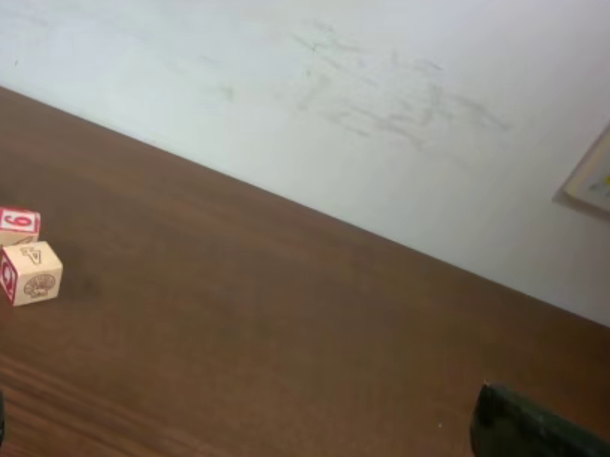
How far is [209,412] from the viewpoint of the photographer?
11.87 inches

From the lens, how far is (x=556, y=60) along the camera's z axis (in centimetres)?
57.1

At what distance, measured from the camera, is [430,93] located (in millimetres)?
587

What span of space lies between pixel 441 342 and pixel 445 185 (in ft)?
0.729

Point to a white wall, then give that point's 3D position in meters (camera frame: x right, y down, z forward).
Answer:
(255, 65), at (-0.060, -0.193, 0.572)

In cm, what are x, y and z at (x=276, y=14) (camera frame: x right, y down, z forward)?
(-3.3, -24.1, 54.6)

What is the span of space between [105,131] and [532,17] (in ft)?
1.654

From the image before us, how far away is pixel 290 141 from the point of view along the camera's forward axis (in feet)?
2.016

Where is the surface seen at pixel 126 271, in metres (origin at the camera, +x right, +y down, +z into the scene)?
(-0.145, 0.035, 0.380)

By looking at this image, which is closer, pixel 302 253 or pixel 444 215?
pixel 302 253

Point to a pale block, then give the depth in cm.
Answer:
(32, 273), 29.6 cm

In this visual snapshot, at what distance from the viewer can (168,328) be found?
0.347 metres

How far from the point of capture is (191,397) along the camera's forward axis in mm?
305

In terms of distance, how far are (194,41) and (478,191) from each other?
395 mm

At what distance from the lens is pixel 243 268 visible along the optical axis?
459 mm

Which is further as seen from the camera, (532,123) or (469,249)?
(469,249)

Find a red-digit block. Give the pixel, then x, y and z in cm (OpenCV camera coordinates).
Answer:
[17,229], at (-20.5, 0.1, 32.1)

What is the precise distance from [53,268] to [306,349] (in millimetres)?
204

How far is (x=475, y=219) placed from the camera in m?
0.662

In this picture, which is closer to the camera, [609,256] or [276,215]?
[276,215]
